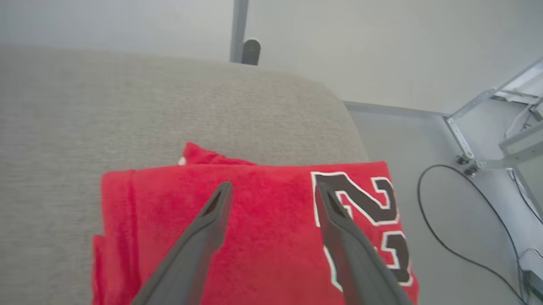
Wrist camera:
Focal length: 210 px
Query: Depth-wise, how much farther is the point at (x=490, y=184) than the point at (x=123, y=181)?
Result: Approx. 51.2 cm
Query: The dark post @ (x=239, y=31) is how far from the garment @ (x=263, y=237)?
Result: Approx. 43.1 cm
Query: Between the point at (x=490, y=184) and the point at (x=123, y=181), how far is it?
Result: Approx. 97.8 cm
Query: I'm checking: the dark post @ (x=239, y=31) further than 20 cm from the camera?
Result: Yes
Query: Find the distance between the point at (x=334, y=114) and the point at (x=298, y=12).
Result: Approx. 26.1 cm
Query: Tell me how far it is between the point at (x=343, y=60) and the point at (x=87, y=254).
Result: Approx. 63.1 cm
